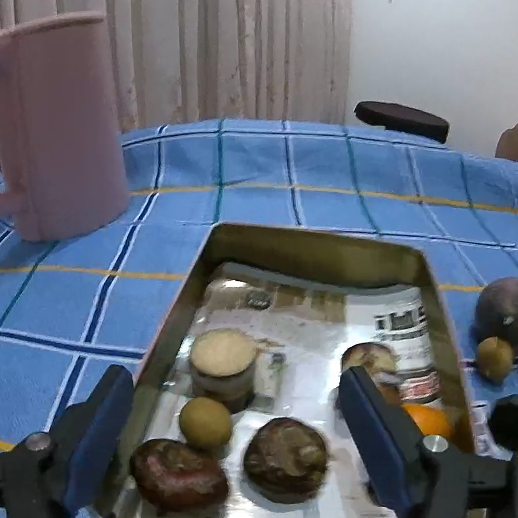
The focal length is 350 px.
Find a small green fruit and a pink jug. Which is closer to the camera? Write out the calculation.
Small green fruit: pixel (206, 426), depth ≈ 14.5 cm
Pink jug: pixel (42, 130), depth ≈ 25.6 cm
Depths: 14.5 < 25.6
Answer: small green fruit
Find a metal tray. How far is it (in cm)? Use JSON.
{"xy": [168, 320], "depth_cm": 16.8}
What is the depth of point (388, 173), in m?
0.379
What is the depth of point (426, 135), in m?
1.721
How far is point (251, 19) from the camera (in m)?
1.208
